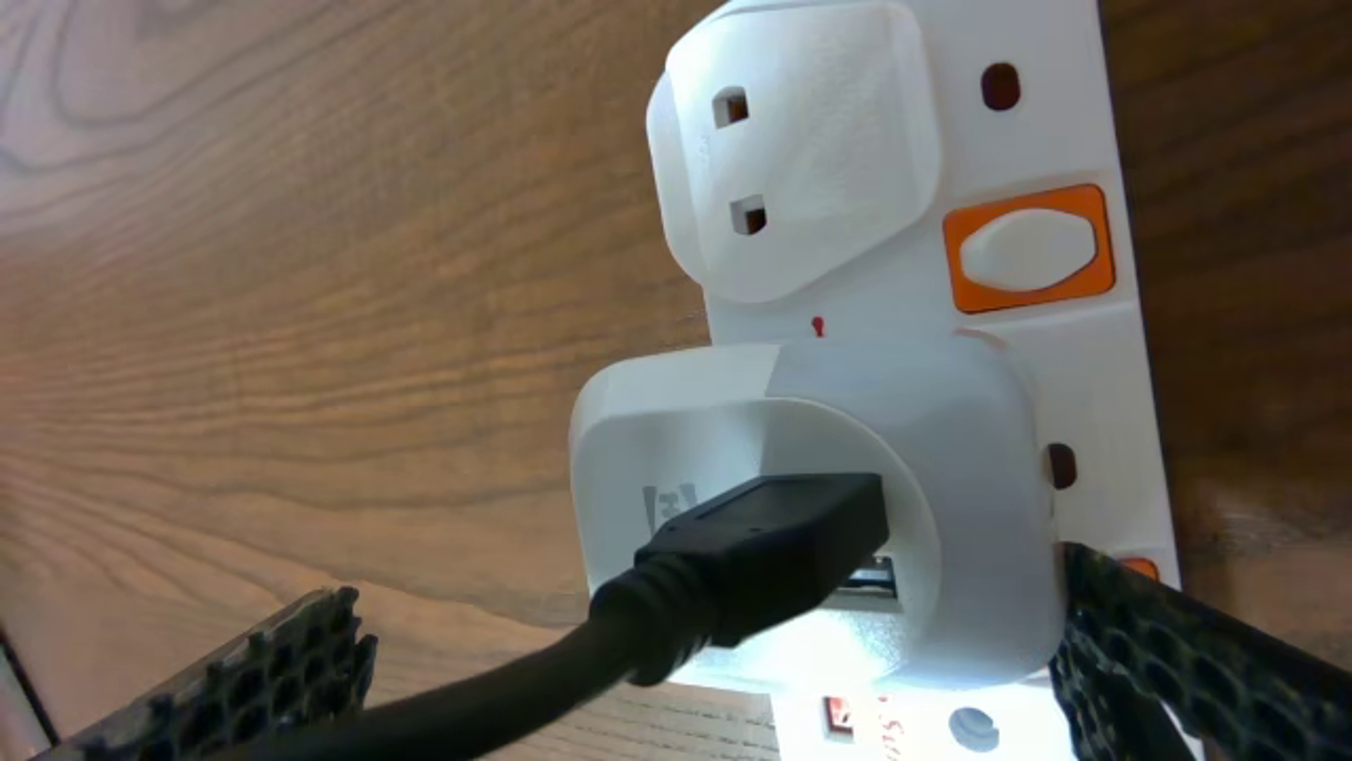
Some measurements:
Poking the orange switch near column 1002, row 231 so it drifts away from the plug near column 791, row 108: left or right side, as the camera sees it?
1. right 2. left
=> 2
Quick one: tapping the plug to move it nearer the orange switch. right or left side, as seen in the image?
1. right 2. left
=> 2
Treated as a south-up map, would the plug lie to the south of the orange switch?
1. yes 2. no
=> 1
